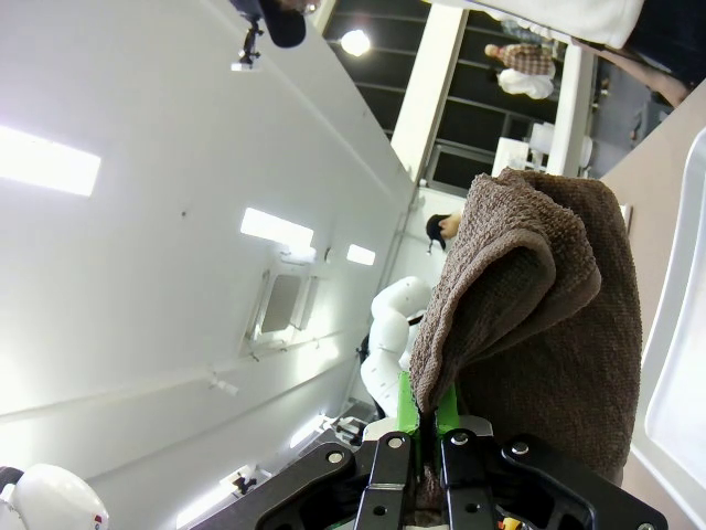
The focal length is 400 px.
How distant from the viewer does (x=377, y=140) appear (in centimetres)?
441.4

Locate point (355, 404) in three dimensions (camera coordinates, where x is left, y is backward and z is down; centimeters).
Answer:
(-13.7, -601.0, 196.8)

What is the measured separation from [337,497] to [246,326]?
3010 mm

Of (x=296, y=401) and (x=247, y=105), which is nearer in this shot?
(x=247, y=105)

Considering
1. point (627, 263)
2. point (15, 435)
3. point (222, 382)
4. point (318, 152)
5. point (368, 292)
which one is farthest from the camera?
point (368, 292)

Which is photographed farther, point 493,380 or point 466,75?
point 466,75

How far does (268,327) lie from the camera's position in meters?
3.304

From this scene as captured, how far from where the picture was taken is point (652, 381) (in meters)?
0.338

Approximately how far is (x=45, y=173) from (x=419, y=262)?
206.56 inches

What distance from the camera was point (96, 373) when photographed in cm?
174.3

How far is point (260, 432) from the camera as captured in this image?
3.632 m

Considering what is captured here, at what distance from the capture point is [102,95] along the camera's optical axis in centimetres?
138.2

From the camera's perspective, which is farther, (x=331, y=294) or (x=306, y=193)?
(x=331, y=294)

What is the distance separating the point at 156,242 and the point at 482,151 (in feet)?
18.374

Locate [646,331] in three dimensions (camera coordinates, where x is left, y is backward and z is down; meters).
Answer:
(-0.382, -0.409, 0.070)

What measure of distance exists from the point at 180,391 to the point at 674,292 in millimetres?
2645

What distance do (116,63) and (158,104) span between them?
13.18 inches

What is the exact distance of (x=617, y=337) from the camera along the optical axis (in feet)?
0.382

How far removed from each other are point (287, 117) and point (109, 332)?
1876 mm

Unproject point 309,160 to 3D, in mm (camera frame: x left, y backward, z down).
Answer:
(305, -3188, -948)

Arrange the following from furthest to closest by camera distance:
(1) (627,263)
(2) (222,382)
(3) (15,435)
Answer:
(2) (222,382)
(3) (15,435)
(1) (627,263)

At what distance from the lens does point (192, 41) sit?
171.0cm

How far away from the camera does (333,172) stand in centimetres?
364.8
